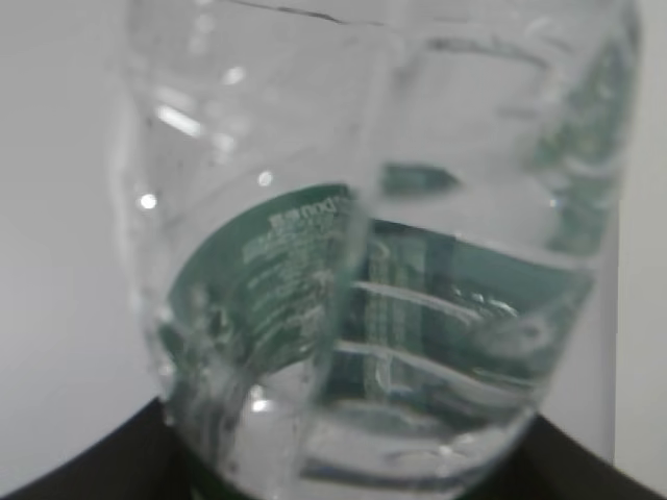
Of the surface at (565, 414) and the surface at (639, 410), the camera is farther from the surface at (565, 414).
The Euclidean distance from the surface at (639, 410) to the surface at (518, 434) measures 0.261 m.
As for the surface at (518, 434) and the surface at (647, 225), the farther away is the surface at (647, 225).
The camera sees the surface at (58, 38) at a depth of 0.330 m.
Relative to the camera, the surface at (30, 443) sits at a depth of 0.289 m.
